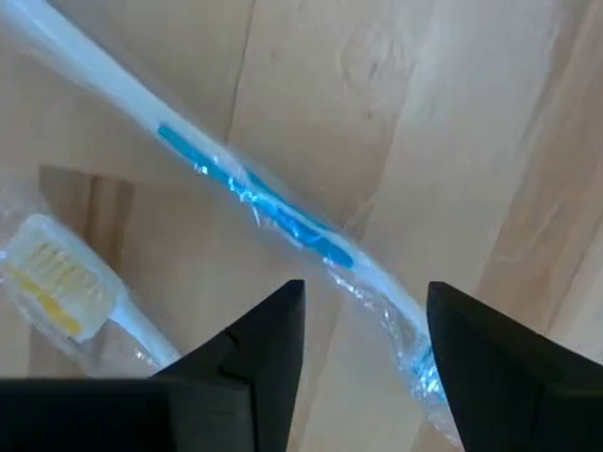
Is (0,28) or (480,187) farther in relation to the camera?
(480,187)

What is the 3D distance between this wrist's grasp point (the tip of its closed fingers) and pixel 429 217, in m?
0.034

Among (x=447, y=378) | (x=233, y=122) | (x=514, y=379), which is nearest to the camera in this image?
(x=514, y=379)

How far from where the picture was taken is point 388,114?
11.2cm

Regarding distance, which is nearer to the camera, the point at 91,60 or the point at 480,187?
the point at 91,60

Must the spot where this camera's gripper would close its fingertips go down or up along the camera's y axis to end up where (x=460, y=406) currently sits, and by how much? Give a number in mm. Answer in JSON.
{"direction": "down", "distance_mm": 19}

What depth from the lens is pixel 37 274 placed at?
10.0cm

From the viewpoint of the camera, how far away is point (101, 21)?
0.099 m

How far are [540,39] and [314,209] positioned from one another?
0.079 metres

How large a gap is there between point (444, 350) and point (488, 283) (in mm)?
53

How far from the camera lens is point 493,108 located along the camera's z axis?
0.114 meters

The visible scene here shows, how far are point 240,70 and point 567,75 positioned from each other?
0.305 feet

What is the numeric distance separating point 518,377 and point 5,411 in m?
0.065

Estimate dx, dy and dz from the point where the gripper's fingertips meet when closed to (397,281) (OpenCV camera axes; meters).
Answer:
(0.013, -0.001, 0.021)

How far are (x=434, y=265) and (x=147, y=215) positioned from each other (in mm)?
87

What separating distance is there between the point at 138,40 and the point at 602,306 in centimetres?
17.2

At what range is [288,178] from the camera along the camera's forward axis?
11.5cm

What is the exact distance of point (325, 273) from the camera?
12.6 centimetres

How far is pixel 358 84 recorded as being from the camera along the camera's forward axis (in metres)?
0.109

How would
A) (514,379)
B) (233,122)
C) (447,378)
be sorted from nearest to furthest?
(514,379)
(447,378)
(233,122)

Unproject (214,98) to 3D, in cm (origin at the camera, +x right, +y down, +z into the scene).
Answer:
(-2.2, -3.3, 10.6)

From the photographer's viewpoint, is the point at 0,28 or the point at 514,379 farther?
the point at 0,28

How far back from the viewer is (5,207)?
0.362 feet

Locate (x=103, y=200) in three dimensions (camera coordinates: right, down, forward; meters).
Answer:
(-0.053, -0.007, 0.112)

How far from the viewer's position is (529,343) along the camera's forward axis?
0.221 feet

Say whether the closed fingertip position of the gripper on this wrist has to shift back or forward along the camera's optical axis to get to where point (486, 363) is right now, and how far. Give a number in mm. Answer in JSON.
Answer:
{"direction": "back", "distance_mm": 37}

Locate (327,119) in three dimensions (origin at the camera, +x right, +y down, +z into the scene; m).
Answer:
(0.007, -0.029, 0.111)
